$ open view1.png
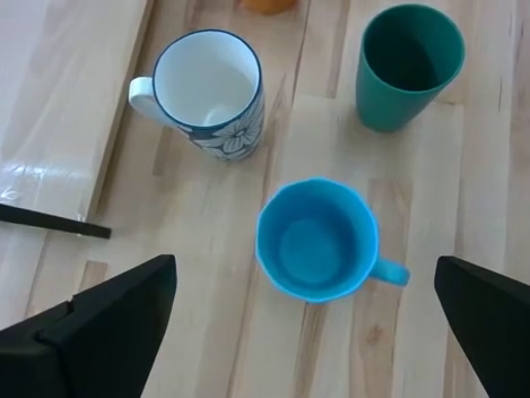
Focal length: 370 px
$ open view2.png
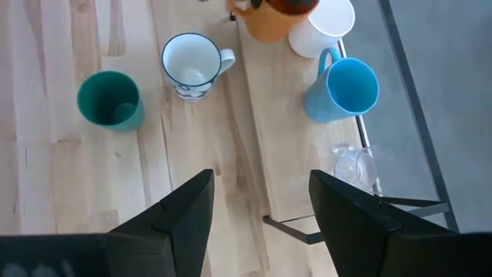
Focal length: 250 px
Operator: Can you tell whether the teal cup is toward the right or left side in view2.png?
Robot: Left.
